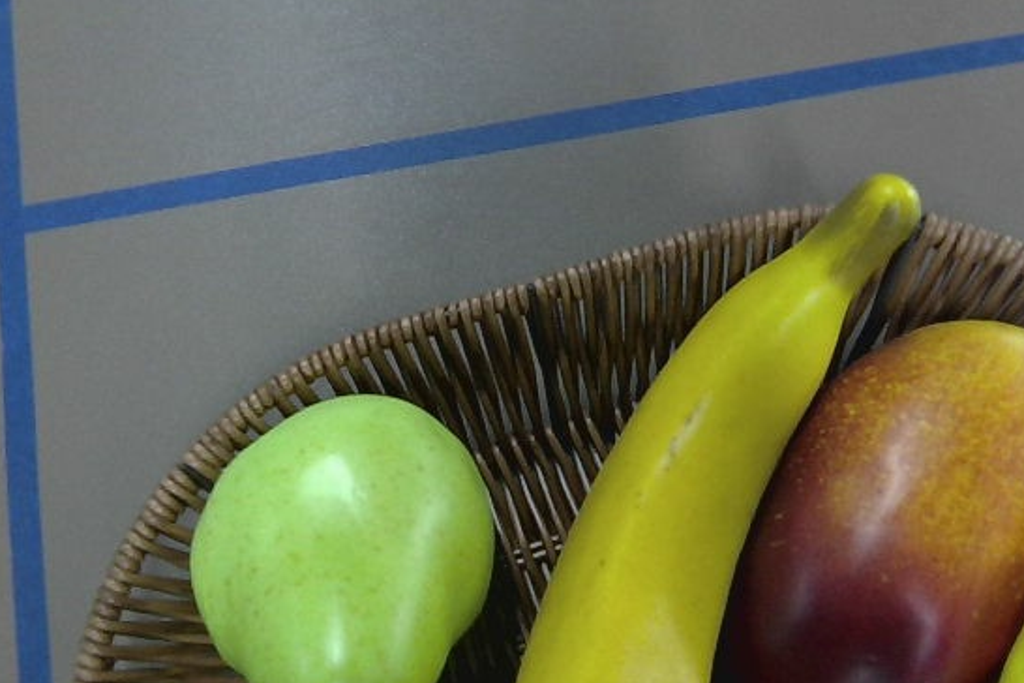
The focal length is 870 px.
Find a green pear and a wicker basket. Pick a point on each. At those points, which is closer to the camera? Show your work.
Green pear: pixel (344, 545), depth: about 18.3 cm
Wicker basket: pixel (535, 370), depth: about 24.8 cm
Compare the depths: 18.3 < 24.8
Answer: green pear
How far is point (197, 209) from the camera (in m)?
0.28
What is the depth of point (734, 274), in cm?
23.8
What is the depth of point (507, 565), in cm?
24.7
